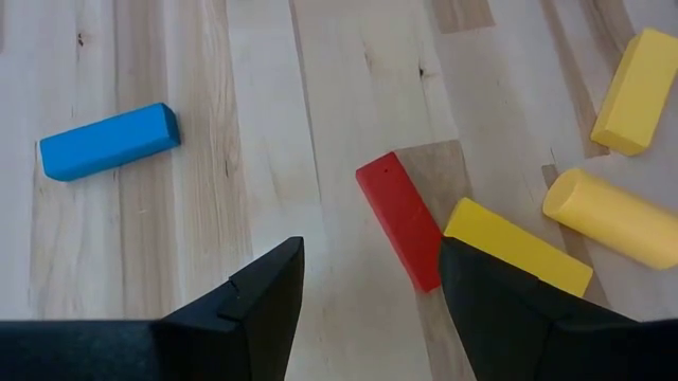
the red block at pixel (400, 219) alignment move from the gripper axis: 21mm to the right / 21mm down.
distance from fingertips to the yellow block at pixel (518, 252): 108mm.
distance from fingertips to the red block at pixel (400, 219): 79mm.
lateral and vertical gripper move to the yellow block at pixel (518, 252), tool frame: 82mm to the right / 34mm down.
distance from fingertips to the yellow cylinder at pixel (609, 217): 137mm.
